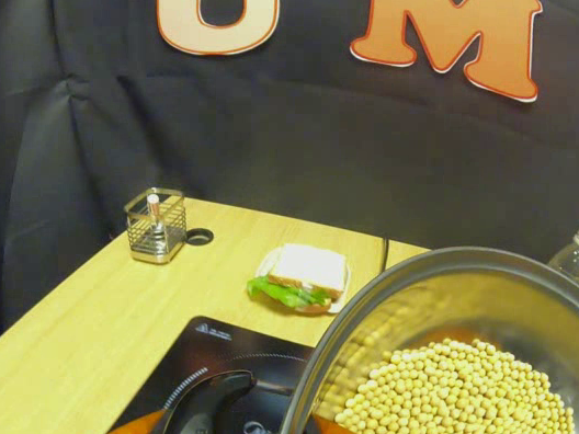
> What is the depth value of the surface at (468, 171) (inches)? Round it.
The estimated depth of the surface at (468, 171) from the camera is 22 inches.
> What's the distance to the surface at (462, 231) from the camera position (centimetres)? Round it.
The range from the camera to the surface at (462, 231) is 63 centimetres.
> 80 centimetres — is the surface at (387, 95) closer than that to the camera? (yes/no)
Yes.
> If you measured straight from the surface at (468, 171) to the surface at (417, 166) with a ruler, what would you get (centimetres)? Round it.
The surface at (468, 171) and the surface at (417, 166) sit about 10 centimetres from each other.
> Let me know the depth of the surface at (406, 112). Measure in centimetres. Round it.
The surface at (406, 112) has a depth from the camera of 54 centimetres.
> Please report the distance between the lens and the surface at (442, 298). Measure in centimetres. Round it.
The camera is separated from the surface at (442, 298) by 20 centimetres.
